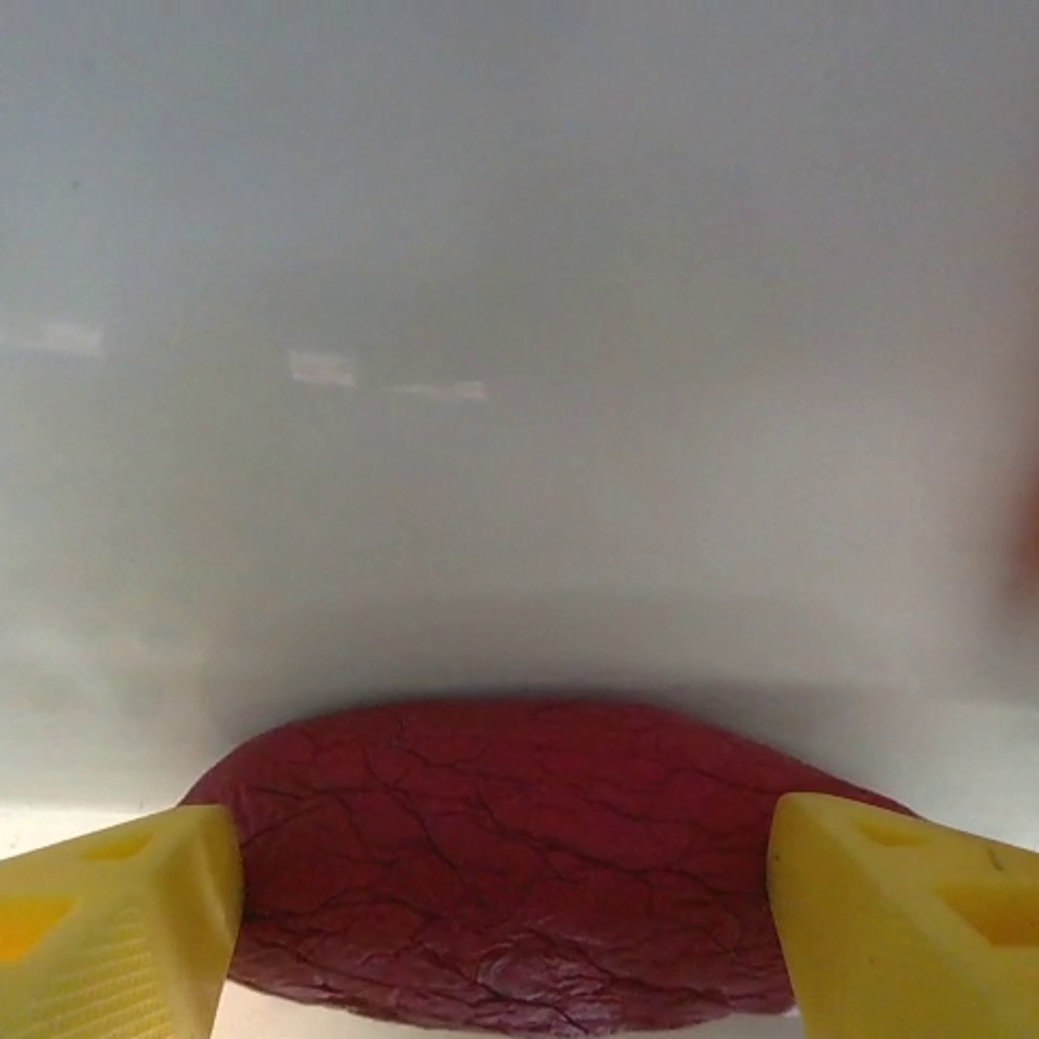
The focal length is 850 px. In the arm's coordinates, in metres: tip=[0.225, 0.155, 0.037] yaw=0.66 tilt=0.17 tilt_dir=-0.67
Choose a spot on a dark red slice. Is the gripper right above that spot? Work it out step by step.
Dark red slice: at (516, 845)
Going straight down, the gripper lands at: (504, 813)
Error right in the picture ≈ 0.001 m
Error up in the picture ≈ -0.002 m
Picture right, in the arm's axes = (cos(yaw), sin(yaw)) = (cos(0.66), sin(0.66)) = (0.790, 0.613)
Picture up, in the arm's axes = (-sin(yaw), cos(yaw)) = (-0.613, 0.790)
Move = error right × picture right + error up × picture up = 0.001 × (0.790, 0.613) + (-0.002) × (-0.613, 0.790) = (0.002, -0.001) m
New position = tip + move = (0.225, 0.155) + (0.002, -0.001) = (0.227, 0.154) m
Distance to move = √(0.002² + (-0.001)²) = 0.002 m
Lined up (within 0.02 m)? 0.002 < 0.02, so yes
